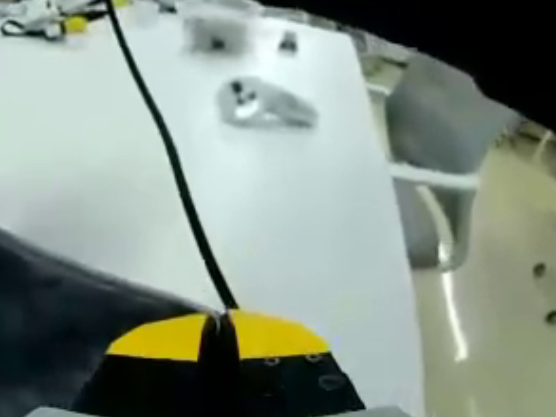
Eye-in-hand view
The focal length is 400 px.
In terms of distance to the camera, between point (139, 351) and the white table @ (93, 179) the larger belongs to the white table @ (93, 179).
In this image, the depth of point (334, 283) is roughly 0.28 m.
Point (164, 230) is at a depth of 0.29 m.
Measured from the camera, the closer of point (308, 393) and point (74, 124) is point (308, 393).
Seen from the camera, point (505, 355) lies at a depth of 1.35 m.
The camera sees point (334, 207) at a depth of 0.37 m.
